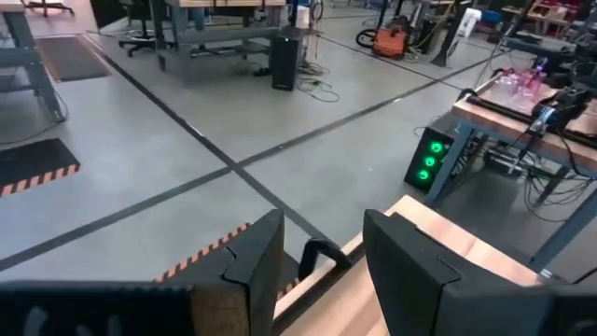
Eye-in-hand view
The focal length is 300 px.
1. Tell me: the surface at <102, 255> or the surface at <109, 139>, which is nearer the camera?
the surface at <102, 255>
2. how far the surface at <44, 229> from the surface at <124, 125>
113 centimetres
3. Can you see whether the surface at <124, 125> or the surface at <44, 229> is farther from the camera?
the surface at <124, 125>
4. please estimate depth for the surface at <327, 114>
318 centimetres
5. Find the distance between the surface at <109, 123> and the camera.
247 centimetres
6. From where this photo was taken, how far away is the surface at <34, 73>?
226 centimetres
